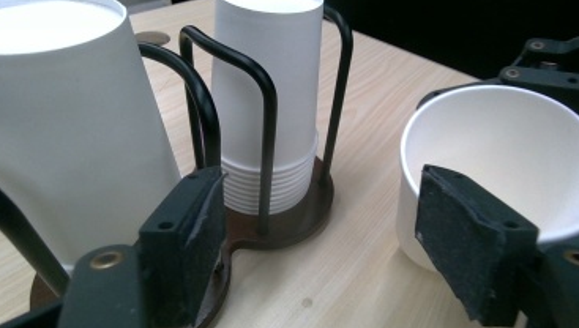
Question: Could you check which is nearer to the camera, the point at (308,278) or the point at (493,229)?
Answer: The point at (493,229)

Question: Can you tell me which is farther away, the point at (385,240) or the point at (7,167)?
Answer: The point at (385,240)

Question: Based on this photo, what's the distance between the point at (403,272) and the point at (319,30)? Measure in inches.
Answer: 6.4 inches

Question: The point at (149,87) is how far from the camera? Measure in inches.
Answer: 5.2 inches

Question: i need the depth for the point at (403,272)
Measure in inches.
Answer: 9.0 inches

Question: Determine the distance from the point at (385,240) to the point at (493,229). Measure in inches.
Answer: 7.3 inches

Question: Depth reading at the point at (319,30)? Measure in inches.
Answer: 6.9 inches

